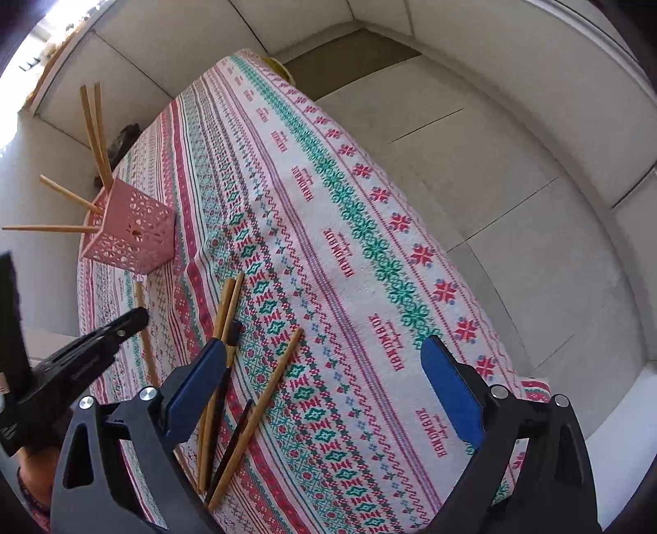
Depth reading at the surface at [462, 302]?
=> 14.5 cm.
Find the depth of the basket at [132, 230].
=> 20.0 cm.
distance from camera to the loose chopstick at [265, 396]?
=> 17.3 cm.
Out of the surface at [441, 127] and the surface at [227, 441], which is closer in?
=> The surface at [227, 441].
the surface at [470, 332] or the surface at [175, 224] nearer to camera
=> The surface at [470, 332].
depth of the surface at [488, 324]
=> 14.1 cm.
